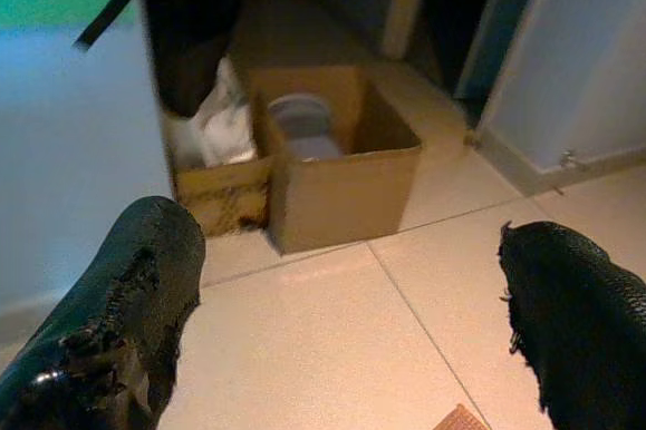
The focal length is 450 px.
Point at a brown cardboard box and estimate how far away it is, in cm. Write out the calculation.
Position in the image: (346, 199)
Opposite edges: (273, 161), (419, 140)
Size in pixels = √((419 - 273)² + (161 - 140)²) = 148 px
True size ≈ 31.0 cm
Depth = focal length · true size / size in pixels = 450 · 31.0 / 148 = 94.3 cm
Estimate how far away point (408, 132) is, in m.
0.975
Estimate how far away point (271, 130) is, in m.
0.952
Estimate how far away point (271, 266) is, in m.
1.009
